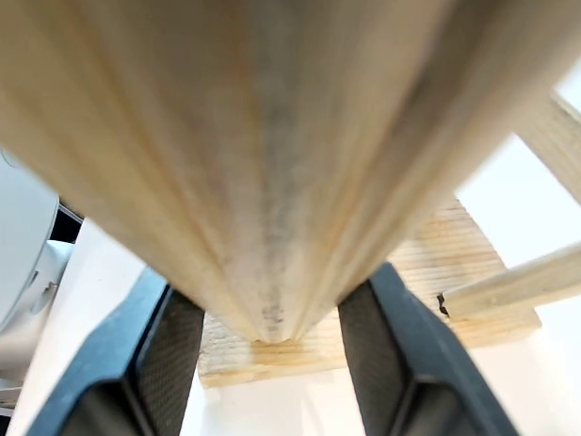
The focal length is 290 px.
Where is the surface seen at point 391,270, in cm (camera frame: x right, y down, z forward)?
(2.6, 1.3, 7.3)

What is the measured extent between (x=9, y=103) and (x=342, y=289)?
6.9cm

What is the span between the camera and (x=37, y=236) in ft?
0.666

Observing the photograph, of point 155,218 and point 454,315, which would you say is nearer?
point 155,218

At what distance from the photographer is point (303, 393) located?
17.4cm

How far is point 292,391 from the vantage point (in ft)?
0.574

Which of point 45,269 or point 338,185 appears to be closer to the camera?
point 338,185

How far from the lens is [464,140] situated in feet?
0.135

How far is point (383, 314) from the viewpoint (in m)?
0.061

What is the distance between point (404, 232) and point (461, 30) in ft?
0.113

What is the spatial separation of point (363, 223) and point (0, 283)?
9.64 inches

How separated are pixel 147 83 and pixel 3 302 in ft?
0.792

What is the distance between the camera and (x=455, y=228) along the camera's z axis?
20.6 centimetres

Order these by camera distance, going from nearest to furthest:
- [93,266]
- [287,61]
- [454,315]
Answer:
1. [287,61]
2. [454,315]
3. [93,266]

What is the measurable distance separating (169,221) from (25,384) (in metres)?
0.226

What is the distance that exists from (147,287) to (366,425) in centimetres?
6.4

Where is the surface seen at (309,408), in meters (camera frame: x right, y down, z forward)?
(0.012, 0.116, 0.169)

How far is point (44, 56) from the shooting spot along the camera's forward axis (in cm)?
2.9

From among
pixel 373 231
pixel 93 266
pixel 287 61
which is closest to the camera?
pixel 287 61

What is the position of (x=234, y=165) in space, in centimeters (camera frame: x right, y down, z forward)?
(-0.8, -0.7, 3.9)

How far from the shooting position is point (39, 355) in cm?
18.5

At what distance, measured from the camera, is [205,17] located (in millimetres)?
28

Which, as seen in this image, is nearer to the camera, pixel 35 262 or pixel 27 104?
pixel 27 104
